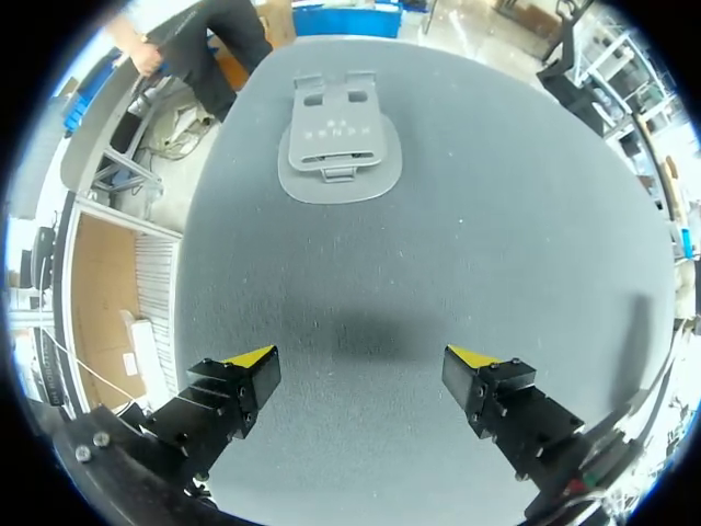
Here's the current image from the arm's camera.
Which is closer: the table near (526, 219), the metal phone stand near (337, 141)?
the metal phone stand
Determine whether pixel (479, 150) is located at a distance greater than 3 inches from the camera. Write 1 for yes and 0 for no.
1
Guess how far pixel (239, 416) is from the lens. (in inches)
about 2.4 inches
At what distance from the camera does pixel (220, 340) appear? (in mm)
about 132 millimeters
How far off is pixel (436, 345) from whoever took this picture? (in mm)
about 135 millimeters
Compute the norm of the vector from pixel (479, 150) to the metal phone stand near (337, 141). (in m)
about 0.114 meters
